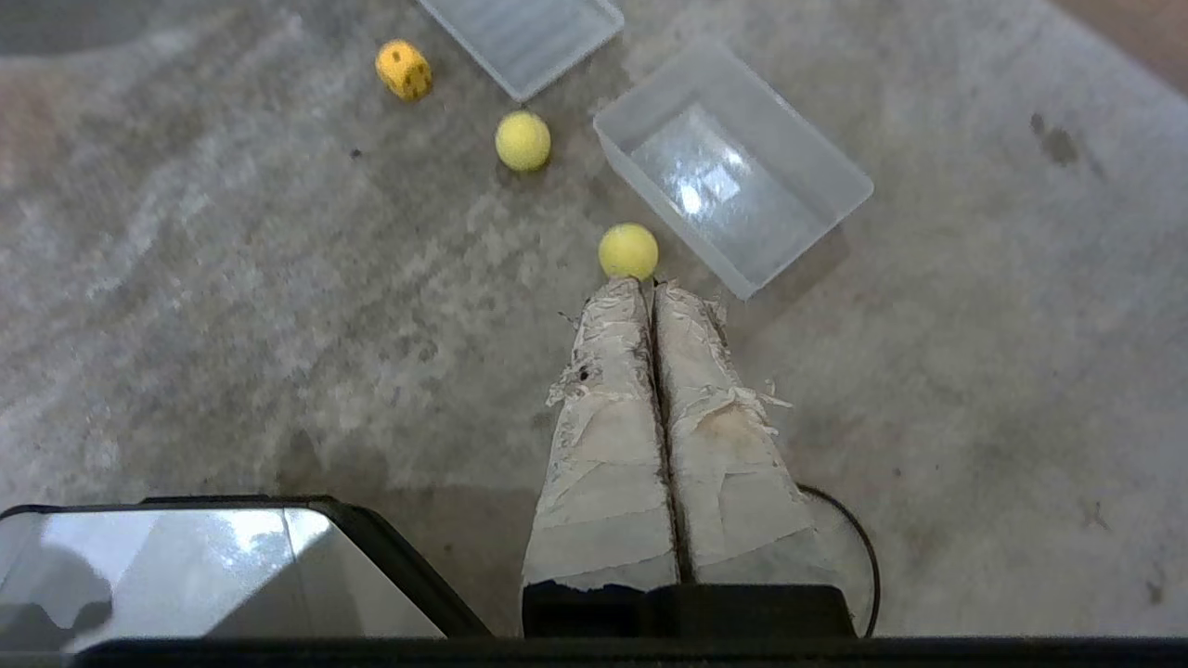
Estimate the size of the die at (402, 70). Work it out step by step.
Physical span ≈ 5.8 cm
Edge pixels: (387, 86), (420, 54)
Apparent span = sqrt((420 - 387)^2 + (86 - 54)^2) = 46 px
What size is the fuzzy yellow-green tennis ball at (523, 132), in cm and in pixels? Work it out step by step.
Physical span ≈ 6.8 cm
Edge pixels: (523, 111), (523, 171)
Apparent span = 171 - 111 = 60 px
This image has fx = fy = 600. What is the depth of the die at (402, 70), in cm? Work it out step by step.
Depth = focal length * physical span / apparent span = 600 * 5.8 / 46 = 75.7 cm
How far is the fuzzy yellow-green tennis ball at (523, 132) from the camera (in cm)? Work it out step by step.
Depth = focal length * physical span / apparent span = 600 * 6.8 / 60 = 68.0 cm
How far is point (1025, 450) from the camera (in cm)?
63.6
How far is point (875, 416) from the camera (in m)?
0.65
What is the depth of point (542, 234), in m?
0.72
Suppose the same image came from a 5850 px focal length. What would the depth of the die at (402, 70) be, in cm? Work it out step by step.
Depth = focal length * physical span / apparent span = 5850 * 5.8 / 46 = 737.6 cm
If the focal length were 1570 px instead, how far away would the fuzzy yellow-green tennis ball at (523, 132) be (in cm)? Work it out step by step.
Depth = focal length * physical span / apparent span = 1570 * 6.8 / 60 = 177.9 cm
